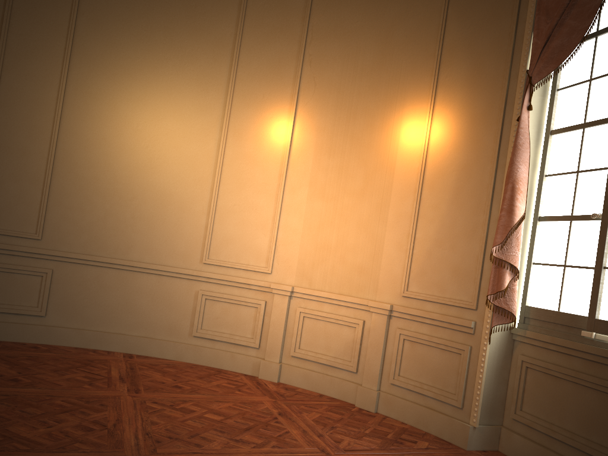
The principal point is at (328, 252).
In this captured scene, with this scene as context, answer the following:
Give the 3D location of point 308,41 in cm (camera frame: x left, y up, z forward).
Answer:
(19, 200, 500)

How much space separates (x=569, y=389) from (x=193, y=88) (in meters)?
4.20

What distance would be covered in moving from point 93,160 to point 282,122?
186 cm

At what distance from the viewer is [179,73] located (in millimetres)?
5174

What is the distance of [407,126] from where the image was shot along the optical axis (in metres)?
4.44

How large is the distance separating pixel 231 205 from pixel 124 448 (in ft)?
8.95

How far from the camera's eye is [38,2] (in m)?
4.87

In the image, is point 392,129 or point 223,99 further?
point 223,99

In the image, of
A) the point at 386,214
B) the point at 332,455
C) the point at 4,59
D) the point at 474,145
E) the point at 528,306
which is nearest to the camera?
the point at 332,455

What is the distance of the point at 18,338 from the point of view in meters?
4.89

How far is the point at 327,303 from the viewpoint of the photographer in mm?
4708

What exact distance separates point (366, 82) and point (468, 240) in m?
1.79

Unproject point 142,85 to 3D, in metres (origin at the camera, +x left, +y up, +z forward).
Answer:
(1.82, 1.63, 5.14)

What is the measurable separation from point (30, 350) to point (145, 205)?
1650 millimetres

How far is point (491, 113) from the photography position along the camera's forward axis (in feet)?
12.8

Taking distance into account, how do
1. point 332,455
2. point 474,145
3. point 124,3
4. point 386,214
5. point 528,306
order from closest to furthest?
point 332,455
point 528,306
point 474,145
point 386,214
point 124,3

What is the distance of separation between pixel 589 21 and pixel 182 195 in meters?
3.69

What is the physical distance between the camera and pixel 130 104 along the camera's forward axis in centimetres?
513

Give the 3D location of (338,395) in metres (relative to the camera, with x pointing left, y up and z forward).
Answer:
(-0.08, -1.23, 4.53)

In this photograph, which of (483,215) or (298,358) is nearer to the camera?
(483,215)

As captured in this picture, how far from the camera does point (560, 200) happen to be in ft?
11.8

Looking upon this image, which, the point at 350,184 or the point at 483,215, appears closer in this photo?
the point at 483,215

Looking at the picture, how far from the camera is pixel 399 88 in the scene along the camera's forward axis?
452 centimetres
